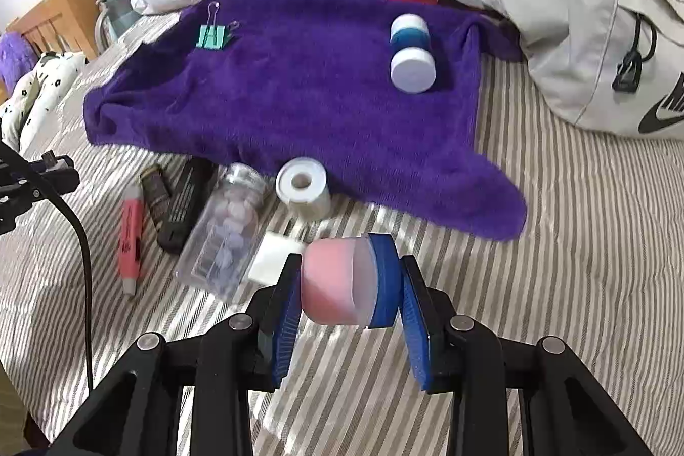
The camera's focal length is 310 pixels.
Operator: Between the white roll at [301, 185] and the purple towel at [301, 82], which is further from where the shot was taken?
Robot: The purple towel.
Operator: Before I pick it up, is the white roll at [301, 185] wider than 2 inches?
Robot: No.
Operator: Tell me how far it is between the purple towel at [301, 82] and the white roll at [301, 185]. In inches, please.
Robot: 4.6 inches.
